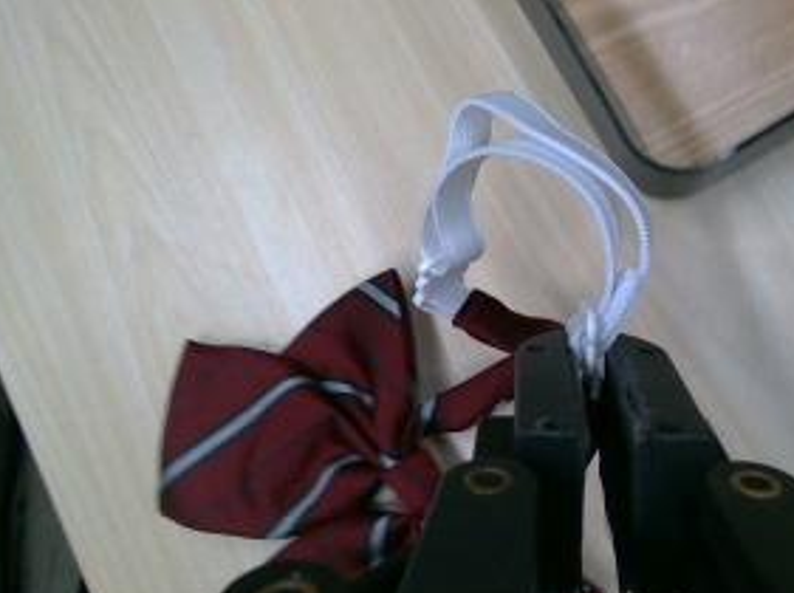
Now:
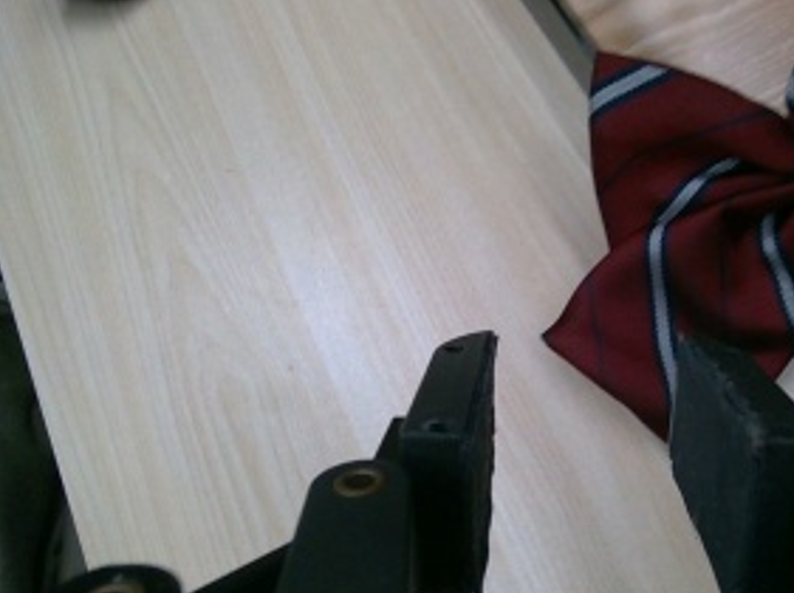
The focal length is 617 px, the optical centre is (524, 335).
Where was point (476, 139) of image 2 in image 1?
[451, 117]
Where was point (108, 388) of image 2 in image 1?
[74, 359]
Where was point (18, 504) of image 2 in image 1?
out of view
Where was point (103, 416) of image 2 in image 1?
[70, 388]
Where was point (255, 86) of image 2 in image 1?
[215, 43]
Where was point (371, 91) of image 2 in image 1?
[342, 58]
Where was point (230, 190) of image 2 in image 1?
[193, 157]
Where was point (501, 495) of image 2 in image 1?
hidden
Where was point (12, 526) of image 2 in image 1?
out of view
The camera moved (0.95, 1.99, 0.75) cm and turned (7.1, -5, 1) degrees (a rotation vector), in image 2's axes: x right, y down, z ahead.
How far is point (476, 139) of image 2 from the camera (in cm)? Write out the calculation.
In image 1: (451, 117)
Lens distortion: small
With the camera's turn undone = (451, 117) rotated by (-7.1, 5, -1) degrees = (504, 202)
Parallax in y = 202 − 139 = 63 px
Pixels from centre = 202 − 335 = -133 px
Depth = (focal length × move down − pixels from centre × move ahead) / parallax = (617 × 1.99 − (-133) × 0.75) / 63 = (1227.83 − (-99.75)) / 63 = 1327.58 / 63 = 21.1 cm
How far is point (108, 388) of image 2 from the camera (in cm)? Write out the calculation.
In image 1: (74, 359)
Lens distortion: small
With the camera's turn undone = (74, 359) rotated by (-7.1, 5, -1) degrees = (148, 440)
Parallax in y = 440 − 388 = 52 px
Pixels from centre = 440 − 335 = 105 px
Depth = (focal length × move down − pixels from centre × move ahead) / parallax = (617 × 1.99 − 105 × 0.75) / 52 = (1227.83 − 78.75) / 52 = 1149.08 / 52 = 22.1 cm
